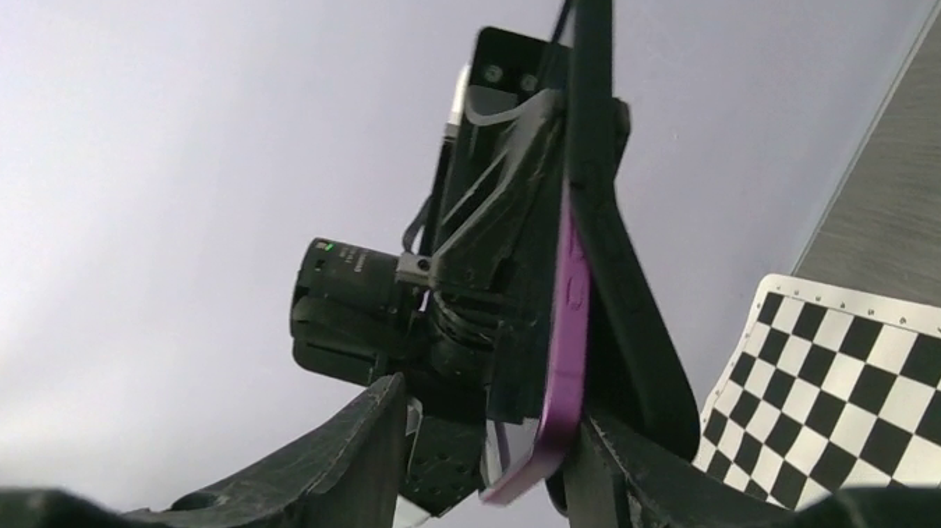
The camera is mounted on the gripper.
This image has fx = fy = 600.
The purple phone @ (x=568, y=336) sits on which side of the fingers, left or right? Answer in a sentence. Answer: The lateral correction needed for the purple phone @ (x=568, y=336) is to the right.
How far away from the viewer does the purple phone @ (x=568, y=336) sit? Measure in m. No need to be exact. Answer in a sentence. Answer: By my estimate, the purple phone @ (x=568, y=336) is 0.12 meters from the camera.
